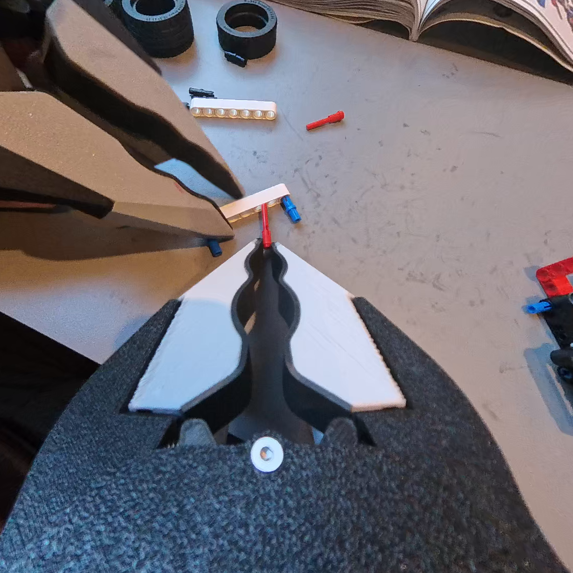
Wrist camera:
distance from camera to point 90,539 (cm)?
About 4.2 cm.
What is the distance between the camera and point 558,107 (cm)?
About 20.6 cm.
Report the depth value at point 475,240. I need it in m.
About 0.170 m.
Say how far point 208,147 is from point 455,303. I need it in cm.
About 15.1 cm.
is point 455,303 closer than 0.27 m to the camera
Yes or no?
Yes.
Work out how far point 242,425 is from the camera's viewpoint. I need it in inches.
About 5.1 in.
